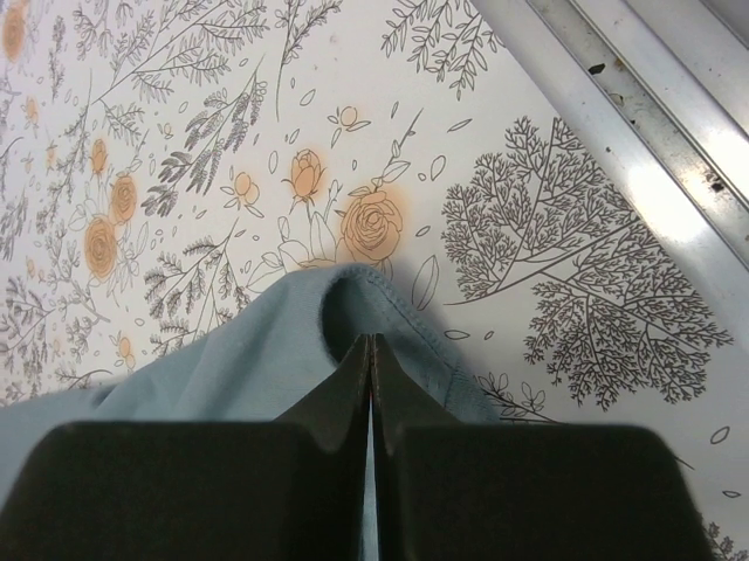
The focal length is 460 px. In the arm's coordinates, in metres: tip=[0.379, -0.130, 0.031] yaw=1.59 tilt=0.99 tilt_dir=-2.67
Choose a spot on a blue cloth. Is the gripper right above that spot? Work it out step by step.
Blue cloth: pixel (255, 365)
Spot straight below the gripper: (401, 337)
Error right in the image ≈ -0.055 m
Error up in the image ≈ -0.013 m
Image right, in the arm's axes = (cos(yaw), sin(yaw)) = (cos(1.59), sin(1.59)) = (-0.019, 1.000)
Image up, in the arm's axes = (-sin(yaw), cos(yaw)) = (-1.000, -0.019)
Move = error right × image right + error up × image up = -0.055 × (-0.019, 1.000) + (-0.013) × (-1.000, -0.019) = (0.014, -0.055) m
Goal = tip + move = (0.379, -0.130) + (0.014, -0.055) = (0.393, -0.185) m
Length of the move = √(0.014² + (-0.055)²) = 0.057 m
Lined up (within 0.02 m)? 0.057 ≥ 0.02, so no
